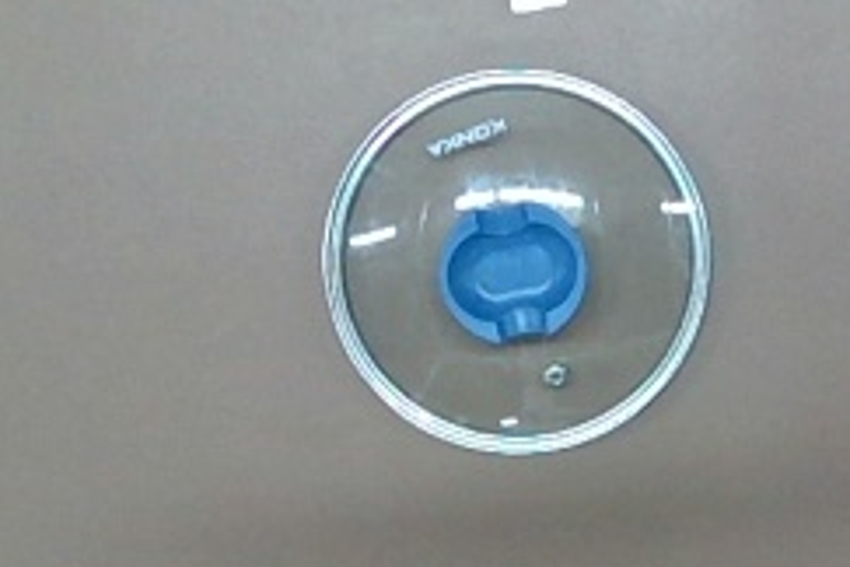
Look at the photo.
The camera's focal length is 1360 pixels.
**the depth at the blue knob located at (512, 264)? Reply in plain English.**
The blue knob located at (512, 264) is at a depth of 57.3 cm.

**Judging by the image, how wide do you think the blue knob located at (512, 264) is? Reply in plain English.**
The blue knob located at (512, 264) has a width of 6.1 cm.

